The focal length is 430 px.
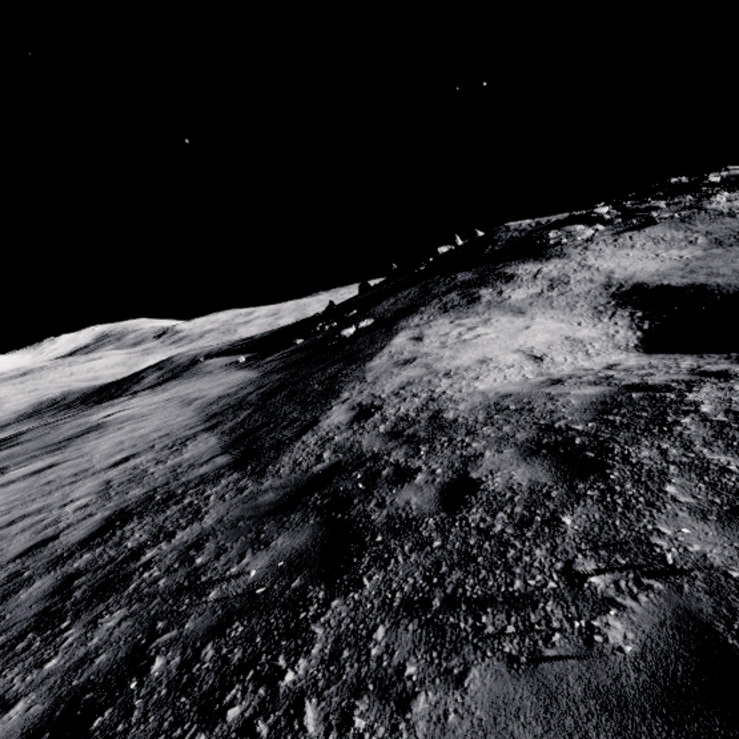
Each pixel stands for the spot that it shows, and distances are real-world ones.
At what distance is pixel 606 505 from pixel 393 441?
3.12 meters

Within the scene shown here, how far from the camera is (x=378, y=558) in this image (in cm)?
311

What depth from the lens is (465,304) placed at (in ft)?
58.3

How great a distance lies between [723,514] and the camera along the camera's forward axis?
8.35ft

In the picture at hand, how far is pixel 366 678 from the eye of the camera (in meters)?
2.10

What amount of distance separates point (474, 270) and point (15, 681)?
89.2ft

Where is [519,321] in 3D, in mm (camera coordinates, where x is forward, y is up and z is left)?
(13394, 1460, -4638)

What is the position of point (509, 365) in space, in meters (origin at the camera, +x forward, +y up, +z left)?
(8.56, 0.06, -2.76)

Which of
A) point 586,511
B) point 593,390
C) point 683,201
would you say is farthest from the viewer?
point 683,201

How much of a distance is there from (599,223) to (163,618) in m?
30.8

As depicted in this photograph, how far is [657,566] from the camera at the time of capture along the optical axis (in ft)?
7.50

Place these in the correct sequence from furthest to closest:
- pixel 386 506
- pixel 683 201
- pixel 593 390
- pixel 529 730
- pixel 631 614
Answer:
1. pixel 683 201
2. pixel 593 390
3. pixel 386 506
4. pixel 631 614
5. pixel 529 730

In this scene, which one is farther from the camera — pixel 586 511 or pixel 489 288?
pixel 489 288

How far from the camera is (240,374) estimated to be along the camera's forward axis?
21.8 meters

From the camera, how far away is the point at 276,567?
340 cm

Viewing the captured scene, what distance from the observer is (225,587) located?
3.33 m

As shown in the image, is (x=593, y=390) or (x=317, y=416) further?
(x=317, y=416)

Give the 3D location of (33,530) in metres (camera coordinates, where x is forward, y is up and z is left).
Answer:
(6.36, -2.49, 5.18)

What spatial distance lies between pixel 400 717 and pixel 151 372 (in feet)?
264

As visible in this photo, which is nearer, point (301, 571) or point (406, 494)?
point (301, 571)

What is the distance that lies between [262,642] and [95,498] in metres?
6.22

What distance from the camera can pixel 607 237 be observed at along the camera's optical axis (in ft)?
77.2

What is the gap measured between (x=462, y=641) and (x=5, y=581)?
5.49m
